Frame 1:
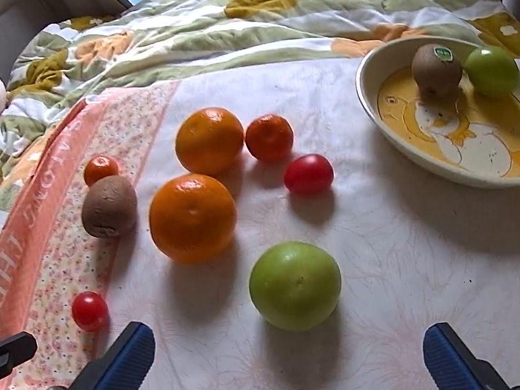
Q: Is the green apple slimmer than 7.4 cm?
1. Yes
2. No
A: 1
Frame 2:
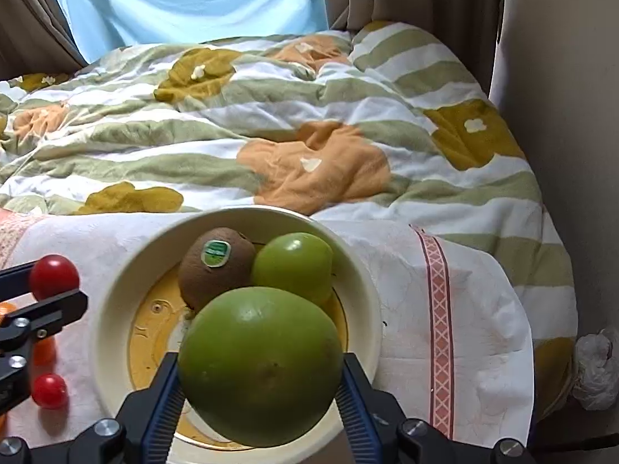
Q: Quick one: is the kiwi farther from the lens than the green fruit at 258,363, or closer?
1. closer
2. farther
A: 2
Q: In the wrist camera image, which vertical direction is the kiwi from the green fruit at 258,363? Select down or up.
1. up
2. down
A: 1
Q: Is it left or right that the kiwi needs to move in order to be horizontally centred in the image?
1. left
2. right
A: 2
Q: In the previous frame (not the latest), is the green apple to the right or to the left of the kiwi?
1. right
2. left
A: 2
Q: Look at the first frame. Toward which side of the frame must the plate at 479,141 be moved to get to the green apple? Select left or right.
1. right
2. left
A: 2
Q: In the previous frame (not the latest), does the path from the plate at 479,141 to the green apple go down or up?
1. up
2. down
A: 2
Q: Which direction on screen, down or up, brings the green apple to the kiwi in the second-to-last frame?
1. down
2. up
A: 2
